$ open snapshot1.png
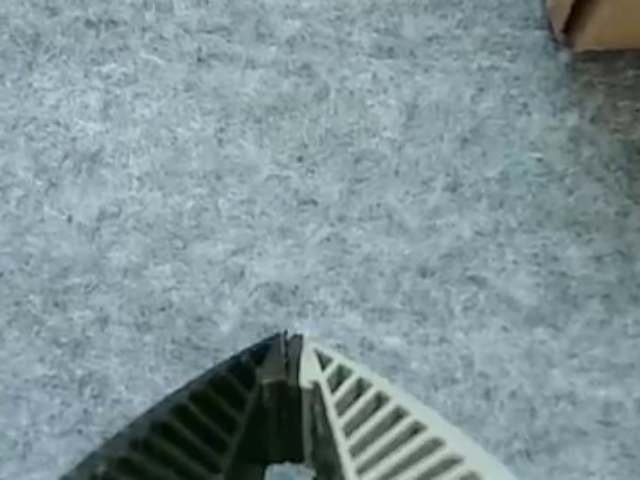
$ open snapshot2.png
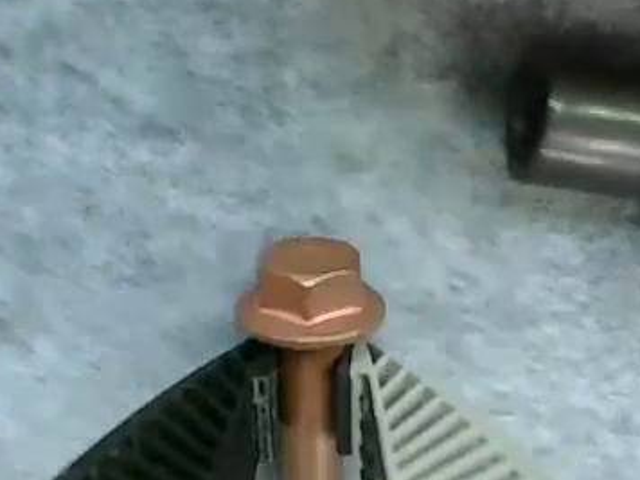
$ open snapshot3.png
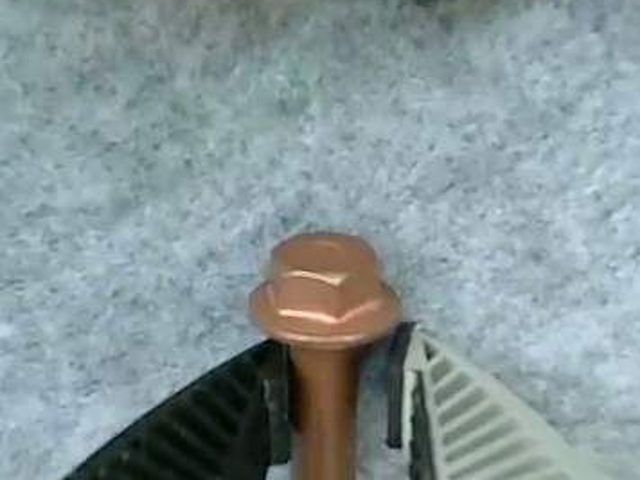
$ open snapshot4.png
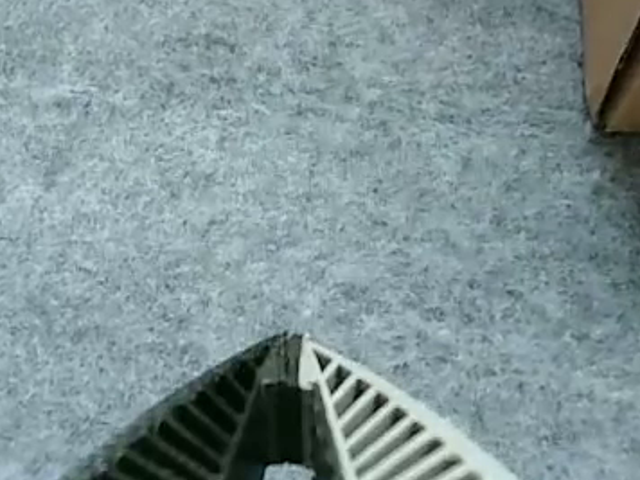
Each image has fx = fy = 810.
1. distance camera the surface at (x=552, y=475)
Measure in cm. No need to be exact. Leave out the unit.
16
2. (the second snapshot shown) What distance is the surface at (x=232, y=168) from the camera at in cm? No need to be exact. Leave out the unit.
11
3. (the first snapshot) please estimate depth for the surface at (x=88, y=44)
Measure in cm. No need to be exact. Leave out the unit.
15
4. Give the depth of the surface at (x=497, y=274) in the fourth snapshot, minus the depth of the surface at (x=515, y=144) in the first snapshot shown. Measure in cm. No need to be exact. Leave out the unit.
3
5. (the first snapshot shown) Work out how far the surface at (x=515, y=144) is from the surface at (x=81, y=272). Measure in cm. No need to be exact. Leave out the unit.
8
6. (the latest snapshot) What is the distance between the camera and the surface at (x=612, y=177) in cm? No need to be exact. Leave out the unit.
18
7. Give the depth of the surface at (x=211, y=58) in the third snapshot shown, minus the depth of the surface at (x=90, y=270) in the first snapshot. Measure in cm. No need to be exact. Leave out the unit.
-4
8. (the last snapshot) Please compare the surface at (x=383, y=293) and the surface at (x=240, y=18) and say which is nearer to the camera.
surface at (x=383, y=293)
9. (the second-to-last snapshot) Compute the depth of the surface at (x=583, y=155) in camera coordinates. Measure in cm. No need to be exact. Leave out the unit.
10
